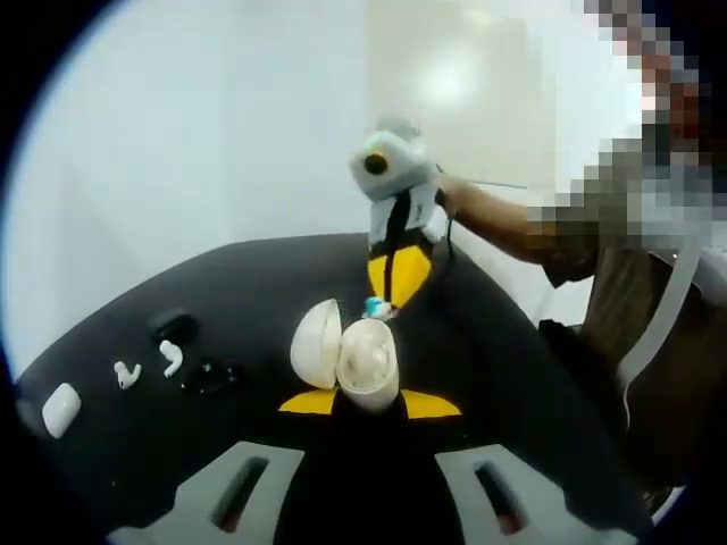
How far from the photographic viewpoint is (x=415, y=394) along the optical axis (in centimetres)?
10.3

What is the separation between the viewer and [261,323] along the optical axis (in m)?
0.209

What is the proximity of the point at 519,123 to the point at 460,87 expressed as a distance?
21.0 cm

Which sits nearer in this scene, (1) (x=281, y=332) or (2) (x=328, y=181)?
(1) (x=281, y=332)

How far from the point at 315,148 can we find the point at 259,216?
10.64 inches

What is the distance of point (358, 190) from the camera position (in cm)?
64.5

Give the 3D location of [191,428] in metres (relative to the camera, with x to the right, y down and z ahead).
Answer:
(-0.102, 0.085, 0.087)

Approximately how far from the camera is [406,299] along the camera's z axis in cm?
18.1

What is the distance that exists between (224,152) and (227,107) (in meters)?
0.164

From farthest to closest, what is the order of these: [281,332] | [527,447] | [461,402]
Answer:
[281,332]
[461,402]
[527,447]

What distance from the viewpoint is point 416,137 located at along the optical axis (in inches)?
8.07

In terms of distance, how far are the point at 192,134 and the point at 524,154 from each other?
983 mm

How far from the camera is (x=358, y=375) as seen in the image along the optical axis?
0.324ft

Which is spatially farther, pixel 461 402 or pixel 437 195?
pixel 437 195

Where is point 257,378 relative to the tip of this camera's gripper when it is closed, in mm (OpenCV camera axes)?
(-72, 15, 12)

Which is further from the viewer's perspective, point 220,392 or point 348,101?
point 348,101

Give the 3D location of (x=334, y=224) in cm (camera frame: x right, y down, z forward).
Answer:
(-10.6, -15.9, 68.3)

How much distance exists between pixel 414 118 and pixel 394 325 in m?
0.609

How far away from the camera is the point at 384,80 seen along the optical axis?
50.8 cm

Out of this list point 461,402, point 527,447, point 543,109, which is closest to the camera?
point 527,447

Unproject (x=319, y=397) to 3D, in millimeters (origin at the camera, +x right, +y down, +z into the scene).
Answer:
(-23, 54, 97)

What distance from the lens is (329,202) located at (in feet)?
2.165

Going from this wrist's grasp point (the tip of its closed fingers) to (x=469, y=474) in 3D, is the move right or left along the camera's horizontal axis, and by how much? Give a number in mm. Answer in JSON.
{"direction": "right", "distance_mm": 30}

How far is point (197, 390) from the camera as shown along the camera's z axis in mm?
117

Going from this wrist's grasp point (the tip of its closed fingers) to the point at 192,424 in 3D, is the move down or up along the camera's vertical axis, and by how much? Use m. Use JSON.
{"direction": "down", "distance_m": 0.033}

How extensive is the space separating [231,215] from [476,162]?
779 mm

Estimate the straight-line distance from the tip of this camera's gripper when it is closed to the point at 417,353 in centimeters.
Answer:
5.0
